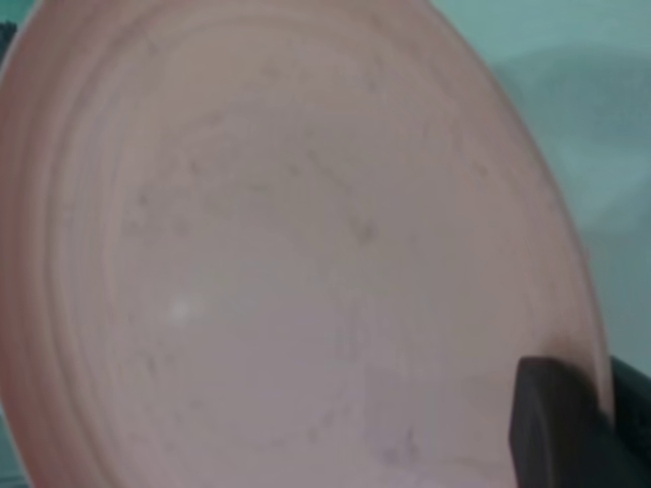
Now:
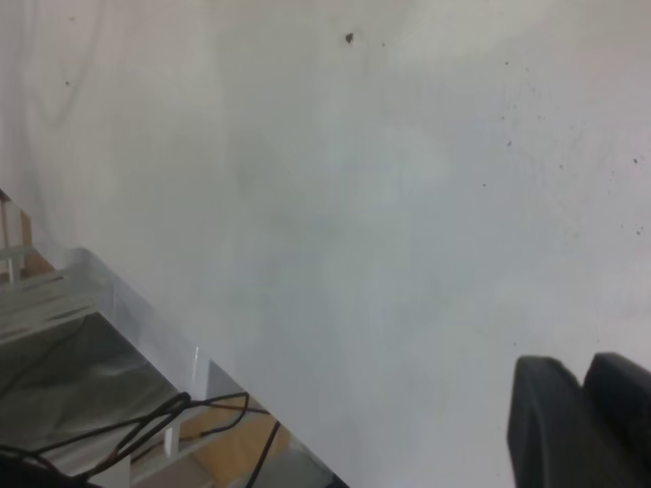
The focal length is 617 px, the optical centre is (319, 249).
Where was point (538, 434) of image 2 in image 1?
on the gripper
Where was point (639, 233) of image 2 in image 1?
out of view
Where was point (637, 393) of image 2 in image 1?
on the gripper
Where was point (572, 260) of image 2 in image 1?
out of view
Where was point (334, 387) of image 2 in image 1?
out of view
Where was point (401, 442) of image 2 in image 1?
out of view
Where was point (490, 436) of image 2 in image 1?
out of view
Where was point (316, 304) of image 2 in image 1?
out of view
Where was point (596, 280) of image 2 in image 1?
out of view
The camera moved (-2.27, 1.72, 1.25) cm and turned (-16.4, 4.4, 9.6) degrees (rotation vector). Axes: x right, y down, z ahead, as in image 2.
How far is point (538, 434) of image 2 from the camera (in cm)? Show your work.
Same point in image 1: it moves with the camera, so can't triangulate
Depth ≈ 9.6 cm
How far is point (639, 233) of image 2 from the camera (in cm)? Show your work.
Same point in image 1: out of view, so can't triangulate
Depth ≈ 20.8 cm
